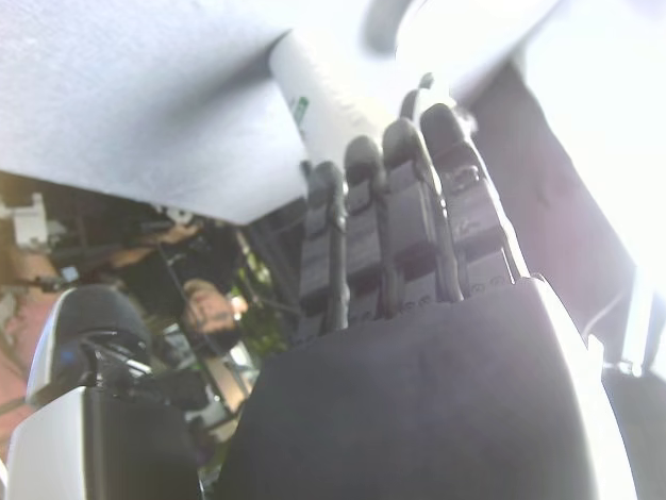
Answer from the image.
Of the spot at (547, 106) and the spot at (173, 27), the one with the larger depth is the spot at (547, 106).
Of the spot at (510, 78) and the spot at (649, 307), the one with the larger depth is the spot at (510, 78).
Of the spot at (290, 65) and the spot at (609, 239), the one with the larger depth is the spot at (609, 239).
The distance from the camera to the spot at (626, 276) comes out to 0.572 m.
distance from the spot at (649, 307) to the spot at (547, 106) is roughly 0.377 m
